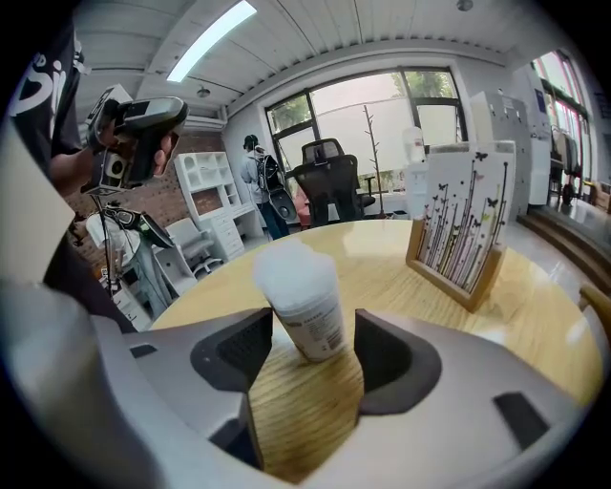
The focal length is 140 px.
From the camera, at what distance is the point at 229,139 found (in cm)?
260.8

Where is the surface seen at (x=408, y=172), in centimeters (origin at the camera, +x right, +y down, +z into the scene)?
(131.9, -89.0, 160.9)

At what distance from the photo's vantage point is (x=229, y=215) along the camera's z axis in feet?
7.366

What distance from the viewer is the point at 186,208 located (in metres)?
2.022

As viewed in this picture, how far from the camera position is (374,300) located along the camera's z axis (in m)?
0.140

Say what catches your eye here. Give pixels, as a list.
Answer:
- wooden card stand (459,239)
- cotton swab container (304,300)

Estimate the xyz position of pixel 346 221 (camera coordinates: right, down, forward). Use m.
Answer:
(0.323, -0.157, 1.247)

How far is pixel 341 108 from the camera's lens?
1.967 meters

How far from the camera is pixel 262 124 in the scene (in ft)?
7.485

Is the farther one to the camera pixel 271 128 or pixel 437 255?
pixel 271 128

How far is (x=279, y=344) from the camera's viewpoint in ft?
0.401

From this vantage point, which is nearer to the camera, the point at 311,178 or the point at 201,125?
the point at 311,178

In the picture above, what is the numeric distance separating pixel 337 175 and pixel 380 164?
1.750 metres

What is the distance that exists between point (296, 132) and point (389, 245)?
3.056 m

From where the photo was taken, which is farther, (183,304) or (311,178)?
(311,178)

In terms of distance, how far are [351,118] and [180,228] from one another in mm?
3279

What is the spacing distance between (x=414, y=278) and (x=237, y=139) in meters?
3.668

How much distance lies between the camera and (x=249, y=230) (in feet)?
10.241
